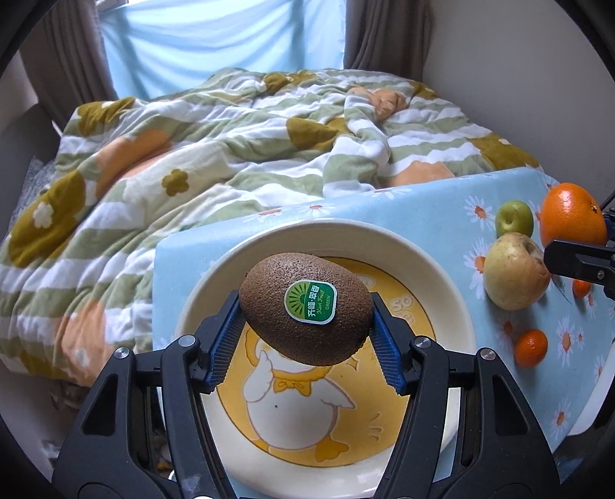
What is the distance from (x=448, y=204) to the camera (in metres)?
0.23

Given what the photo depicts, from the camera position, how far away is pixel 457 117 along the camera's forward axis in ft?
2.19

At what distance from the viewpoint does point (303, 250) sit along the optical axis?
180 millimetres

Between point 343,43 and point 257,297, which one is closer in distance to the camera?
point 257,297

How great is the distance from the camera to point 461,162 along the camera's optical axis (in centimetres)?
50.3

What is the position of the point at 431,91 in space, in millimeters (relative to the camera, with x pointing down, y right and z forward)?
(-664, 580, 835)

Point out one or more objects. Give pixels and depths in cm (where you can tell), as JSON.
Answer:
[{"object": "brown kiwi", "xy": [307, 307], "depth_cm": 8.8}, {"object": "yellowish apple", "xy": [515, 275]}, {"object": "cream plate", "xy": [434, 276], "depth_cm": 15.3}]

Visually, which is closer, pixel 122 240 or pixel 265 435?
pixel 265 435

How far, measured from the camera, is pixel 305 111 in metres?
0.70

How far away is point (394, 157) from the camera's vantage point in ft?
1.87

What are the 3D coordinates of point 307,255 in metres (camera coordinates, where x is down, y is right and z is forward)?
(0.009, 0.001, 0.109)

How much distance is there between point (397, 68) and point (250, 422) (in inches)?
61.93

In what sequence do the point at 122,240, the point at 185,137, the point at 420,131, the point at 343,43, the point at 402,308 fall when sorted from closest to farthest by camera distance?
the point at 402,308 < the point at 122,240 < the point at 185,137 < the point at 420,131 < the point at 343,43

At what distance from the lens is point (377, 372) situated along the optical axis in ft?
0.46

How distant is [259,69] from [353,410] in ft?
4.66

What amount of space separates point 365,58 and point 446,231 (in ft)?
4.15

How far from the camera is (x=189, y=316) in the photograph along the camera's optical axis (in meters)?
0.13

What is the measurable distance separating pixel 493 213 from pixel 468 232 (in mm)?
67
